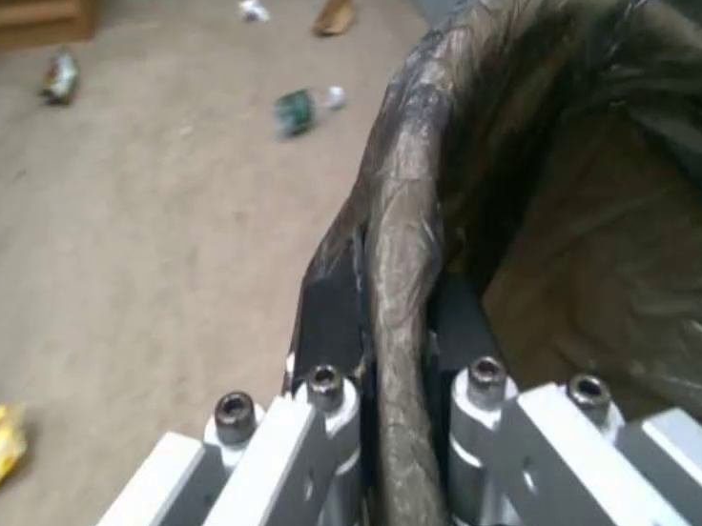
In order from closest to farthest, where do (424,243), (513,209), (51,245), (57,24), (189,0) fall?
1. (424,243)
2. (513,209)
3. (51,245)
4. (57,24)
5. (189,0)

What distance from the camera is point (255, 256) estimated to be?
0.741 meters

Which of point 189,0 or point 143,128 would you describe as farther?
point 189,0

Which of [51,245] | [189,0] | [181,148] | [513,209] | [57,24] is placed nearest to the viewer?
[513,209]

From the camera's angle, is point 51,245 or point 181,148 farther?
point 181,148

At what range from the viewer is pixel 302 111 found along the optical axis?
0.941 m

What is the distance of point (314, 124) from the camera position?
0.973 metres

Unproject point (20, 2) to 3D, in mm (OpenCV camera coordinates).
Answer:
(-841, -498, 1157)

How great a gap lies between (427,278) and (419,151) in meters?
0.027

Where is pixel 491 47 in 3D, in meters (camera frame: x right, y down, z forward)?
(0.043, -0.049, 0.144)

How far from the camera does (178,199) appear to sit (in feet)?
2.711

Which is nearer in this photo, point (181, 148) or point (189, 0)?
point (181, 148)

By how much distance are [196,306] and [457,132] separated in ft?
1.968

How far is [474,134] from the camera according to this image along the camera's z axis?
15.7 centimetres

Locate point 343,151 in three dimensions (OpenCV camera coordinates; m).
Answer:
(-0.015, -0.161, 0.912)

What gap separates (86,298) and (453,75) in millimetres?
702

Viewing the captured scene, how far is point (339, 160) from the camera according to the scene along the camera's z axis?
0.899 m

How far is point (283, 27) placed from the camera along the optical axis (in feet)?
4.097

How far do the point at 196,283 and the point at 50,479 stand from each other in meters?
0.267

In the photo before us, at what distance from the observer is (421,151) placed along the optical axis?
126 mm

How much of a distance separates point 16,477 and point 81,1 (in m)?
0.983

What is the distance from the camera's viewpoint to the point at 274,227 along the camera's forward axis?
783 mm

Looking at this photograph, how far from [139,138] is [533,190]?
0.917 m
